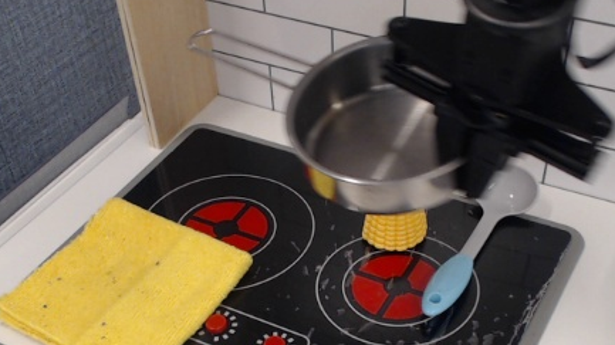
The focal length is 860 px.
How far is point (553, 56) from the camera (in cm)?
35.1
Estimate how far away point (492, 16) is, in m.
0.299
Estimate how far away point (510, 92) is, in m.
0.334
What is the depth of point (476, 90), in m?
0.342
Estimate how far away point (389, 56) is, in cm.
37.4
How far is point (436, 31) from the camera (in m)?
0.357
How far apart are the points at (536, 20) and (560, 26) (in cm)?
4.3
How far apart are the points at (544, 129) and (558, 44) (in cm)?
3.4
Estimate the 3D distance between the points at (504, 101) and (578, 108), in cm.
2.9
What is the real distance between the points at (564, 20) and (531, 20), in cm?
4.6
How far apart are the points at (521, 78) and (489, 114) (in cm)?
3.4
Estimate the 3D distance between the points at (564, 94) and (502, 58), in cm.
3.4
